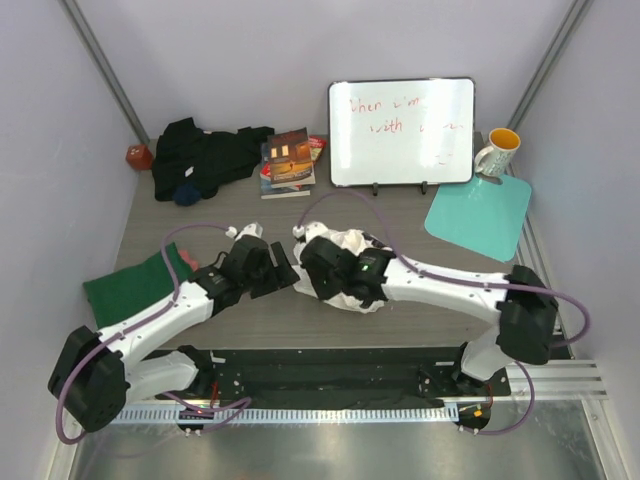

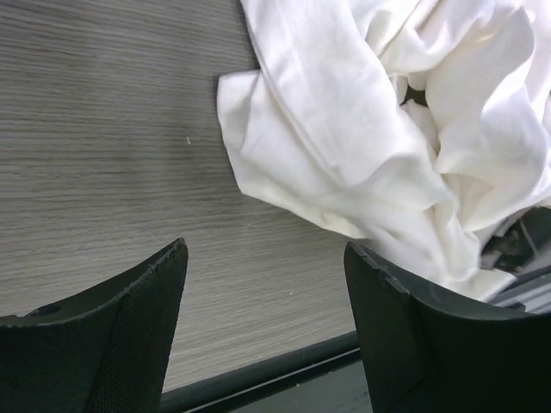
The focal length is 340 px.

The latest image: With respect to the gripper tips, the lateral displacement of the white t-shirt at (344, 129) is 45 millimeters right.
